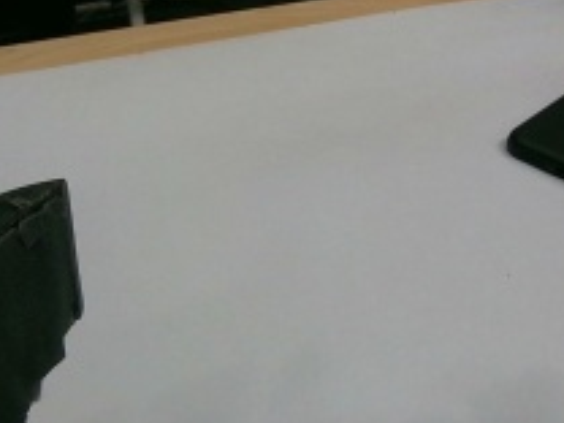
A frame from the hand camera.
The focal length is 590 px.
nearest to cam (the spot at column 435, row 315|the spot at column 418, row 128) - The spot at column 435, row 315.
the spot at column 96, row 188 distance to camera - 28.3 cm.
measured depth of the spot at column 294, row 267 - 24.1 cm.
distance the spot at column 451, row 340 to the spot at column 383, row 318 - 2.5 cm.
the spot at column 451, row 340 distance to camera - 21.1 cm.
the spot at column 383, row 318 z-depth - 22.0 cm.
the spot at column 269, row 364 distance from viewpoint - 20.6 cm.
